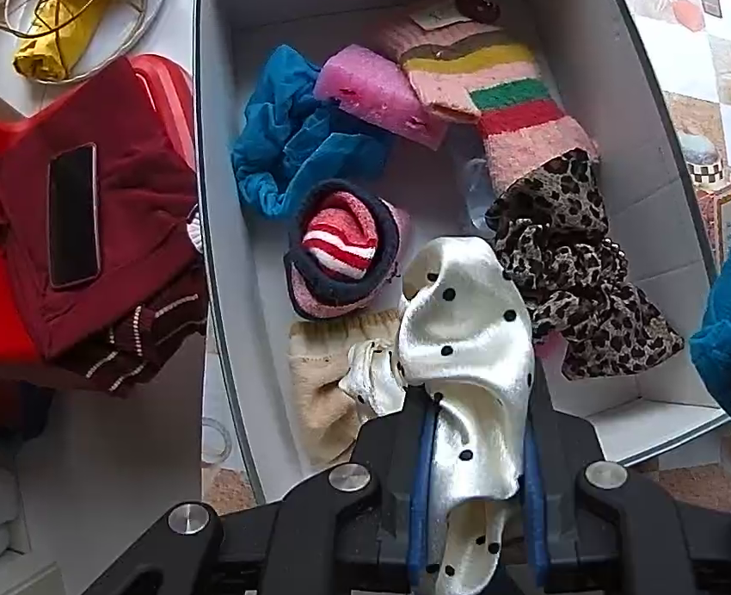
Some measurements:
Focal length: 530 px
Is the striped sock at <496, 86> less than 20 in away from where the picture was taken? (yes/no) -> Yes
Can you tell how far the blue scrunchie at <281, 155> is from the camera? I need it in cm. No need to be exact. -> 26 cm
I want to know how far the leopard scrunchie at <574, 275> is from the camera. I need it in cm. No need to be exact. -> 22 cm
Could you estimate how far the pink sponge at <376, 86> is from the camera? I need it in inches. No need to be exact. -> 9 in
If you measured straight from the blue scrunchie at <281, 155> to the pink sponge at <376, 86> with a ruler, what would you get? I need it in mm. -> 60 mm
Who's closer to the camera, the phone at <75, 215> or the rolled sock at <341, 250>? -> The rolled sock
